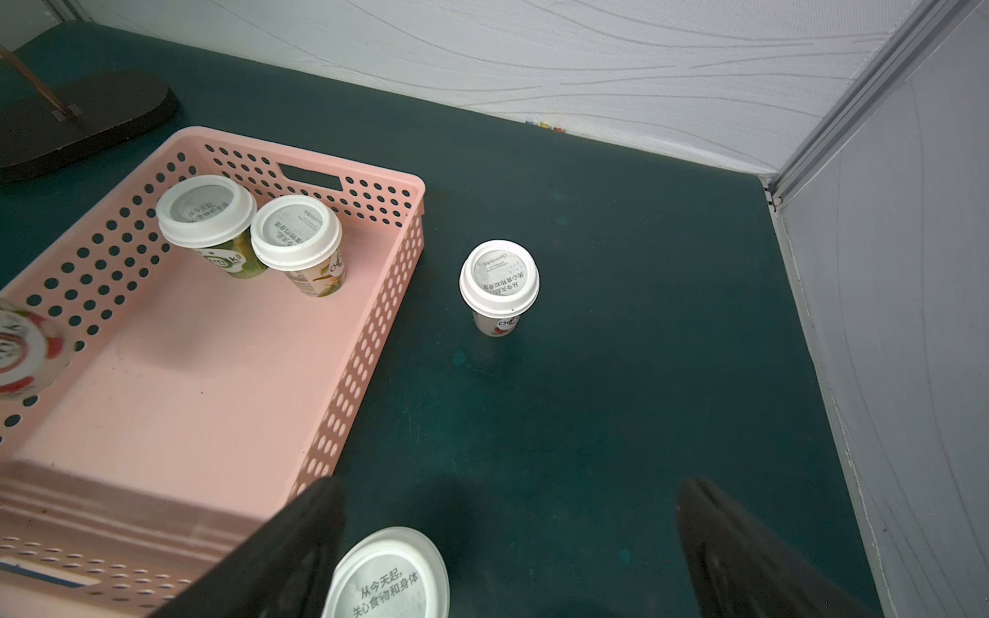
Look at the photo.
**Width across the white-lidded yogurt cup located at 499,273, please.**
2.8 inches.

